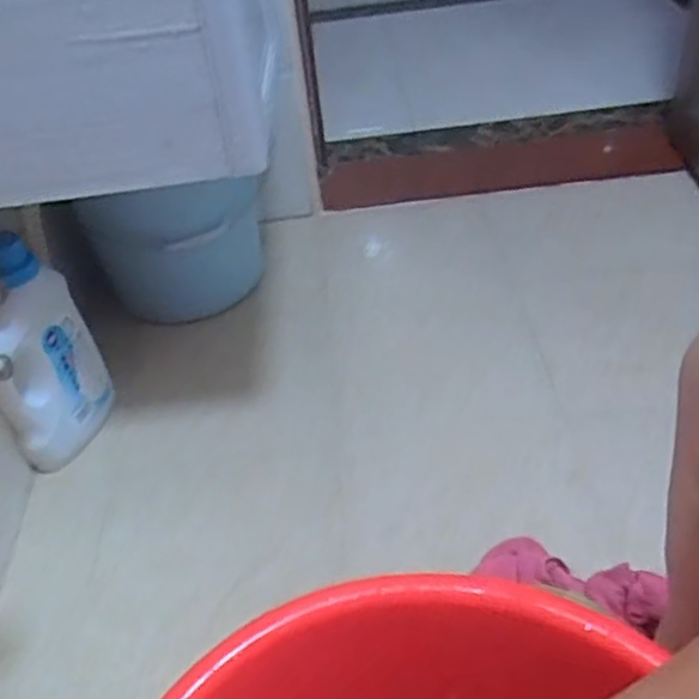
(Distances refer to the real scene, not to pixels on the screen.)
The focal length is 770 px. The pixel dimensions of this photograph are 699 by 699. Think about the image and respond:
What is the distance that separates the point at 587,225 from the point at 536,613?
97.7 cm

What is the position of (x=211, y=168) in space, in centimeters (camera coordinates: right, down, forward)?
(-13.6, -17.8, 76.3)

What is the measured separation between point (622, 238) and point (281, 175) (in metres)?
0.607

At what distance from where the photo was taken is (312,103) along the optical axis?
4.919 ft

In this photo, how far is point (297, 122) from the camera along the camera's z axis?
141.3cm

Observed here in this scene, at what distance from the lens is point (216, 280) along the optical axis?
1.282m

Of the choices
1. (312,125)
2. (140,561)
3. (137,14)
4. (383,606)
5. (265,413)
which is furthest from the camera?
(312,125)

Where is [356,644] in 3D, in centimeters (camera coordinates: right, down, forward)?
(0.4, 18.2, 47.7)

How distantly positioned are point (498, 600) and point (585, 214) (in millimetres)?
1003

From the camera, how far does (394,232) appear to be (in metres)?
1.387

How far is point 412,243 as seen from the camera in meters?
1.320

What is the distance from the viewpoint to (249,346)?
3.983 feet

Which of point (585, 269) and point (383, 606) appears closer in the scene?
point (383, 606)

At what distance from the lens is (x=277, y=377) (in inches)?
43.51

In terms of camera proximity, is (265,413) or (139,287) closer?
(265,413)

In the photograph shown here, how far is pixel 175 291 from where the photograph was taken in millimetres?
1270

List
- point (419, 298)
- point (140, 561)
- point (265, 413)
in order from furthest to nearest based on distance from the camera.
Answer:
point (419, 298), point (265, 413), point (140, 561)

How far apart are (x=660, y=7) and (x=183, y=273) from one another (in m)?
1.959

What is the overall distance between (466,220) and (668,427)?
1.774 feet

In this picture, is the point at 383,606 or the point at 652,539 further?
the point at 652,539

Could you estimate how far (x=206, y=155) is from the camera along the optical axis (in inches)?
29.76

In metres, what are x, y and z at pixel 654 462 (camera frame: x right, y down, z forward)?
(0.381, 0.142, 0.972)

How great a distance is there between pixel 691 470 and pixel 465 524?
0.505m
